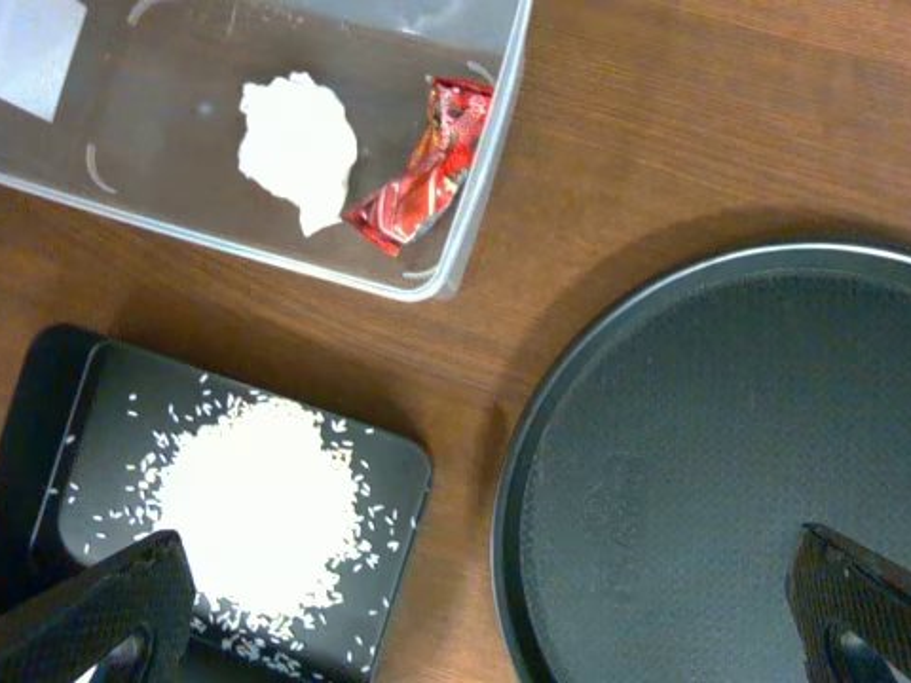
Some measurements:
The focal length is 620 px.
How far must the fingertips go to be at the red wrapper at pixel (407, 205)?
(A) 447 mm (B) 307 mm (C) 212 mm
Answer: (B)
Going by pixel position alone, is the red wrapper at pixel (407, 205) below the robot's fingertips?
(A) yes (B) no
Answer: (B)
